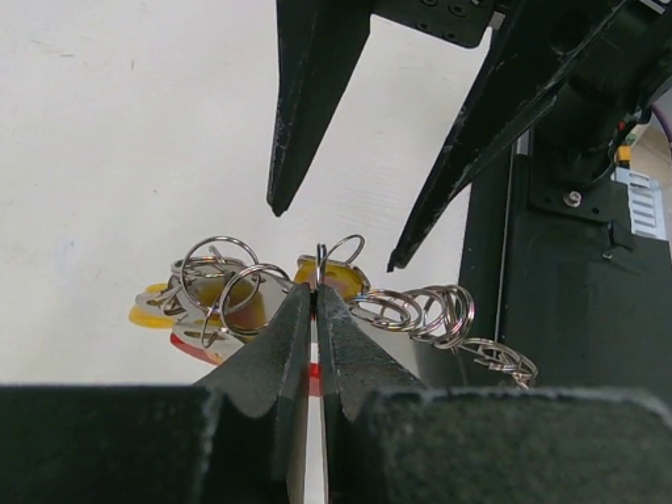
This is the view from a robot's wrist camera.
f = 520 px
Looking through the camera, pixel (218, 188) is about 43.2 centimetres away.
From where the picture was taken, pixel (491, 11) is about 15.2 centimetres away.
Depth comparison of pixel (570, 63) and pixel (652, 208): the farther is pixel (652, 208).
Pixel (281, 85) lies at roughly 13.9 centimetres from the camera.
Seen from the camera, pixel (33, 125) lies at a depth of 45.3 centimetres.
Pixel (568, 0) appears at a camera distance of 10.7 centimetres.
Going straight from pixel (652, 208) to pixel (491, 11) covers 37.8 centimetres.
